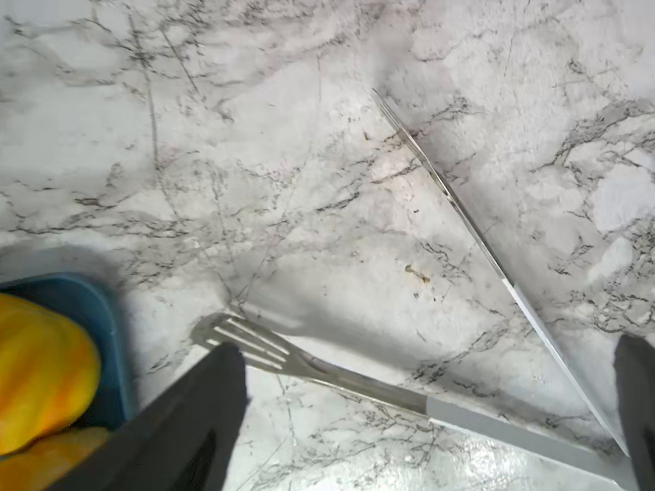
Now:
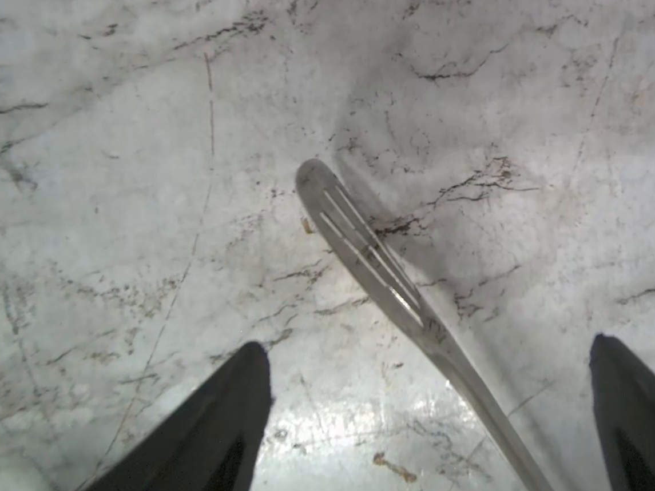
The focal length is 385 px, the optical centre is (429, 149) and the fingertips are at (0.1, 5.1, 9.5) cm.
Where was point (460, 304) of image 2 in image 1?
[446, 175]
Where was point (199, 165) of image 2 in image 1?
[313, 107]
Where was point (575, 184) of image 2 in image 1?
[500, 109]
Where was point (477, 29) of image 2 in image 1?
[444, 37]
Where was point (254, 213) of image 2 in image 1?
[339, 130]
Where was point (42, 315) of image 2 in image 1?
[230, 188]
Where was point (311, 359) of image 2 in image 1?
[369, 209]
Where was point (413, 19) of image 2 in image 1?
[414, 34]
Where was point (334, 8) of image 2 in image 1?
[377, 31]
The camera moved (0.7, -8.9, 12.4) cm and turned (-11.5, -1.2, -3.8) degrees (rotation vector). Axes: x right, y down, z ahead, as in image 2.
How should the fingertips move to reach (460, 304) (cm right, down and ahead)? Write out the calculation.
In image 1: (446, 175)
Lens distortion: small
With the camera's turn undone = (446, 175) rotated by (11.5, 1.2, 3.8) degrees = (455, 99)
Parallax in y = 99 - 304 = -205 px
Pixels from centre = 99 - 149 = -50 px
Depth = (focal length * move down - pixels from centre * move ahead) / parallax = (385 * (-8.9) - (-50) * 12.4) / (-205) = (-3426.5 - (-620)) / (-205) = -2806.5 / (-205) = 13.7 cm
Right of the camera: about 1.1 cm
Down from the camera: about 5.2 cm
Offset = (right, down, depth) - fingertips = (1.1, 5.2, 13.7) - (0.1, 5.1, 9.5) = (1.0, 0.1, 4.2) cm
If I closed now, would that point be between the fingertips? no
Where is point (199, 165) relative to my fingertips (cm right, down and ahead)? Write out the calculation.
In image 1: (313, 107)
Lens distortion: small
With the camera's turn undone = (313, 107) rotated by (11.5, 1.2, 3.8) degrees = (322, 19)
Parallax in y = 19 - 165 = -146 px
Pixels from centre = 19 - 149 = -130 px
Depth = (focal length * move down - pixels from centre * move ahead) / parallax = (385 * (-8.9) - (-130) * 12.4) / (-146) = (-3426.5 - (-1612)) / (-146) = -1814.5 / (-146) = 12.4 cm
Right of the camera = (x - centre x) * depth / focal length = (199 - 429) * 12.4 / 385 = -7.4 cm
Down from the camera = (y - centre y) * depth / focal length = (165 - 149) * 12.4 / 385 = 0.5 cm
Offset = (right, down, depth) - fingertips = (-7.4, 0.5, 12.4) - (0.1, 5.1, 9.5) = (-7.5, -4.6, 2.9) cm
If I closed now, would that point be between the fingertips? no
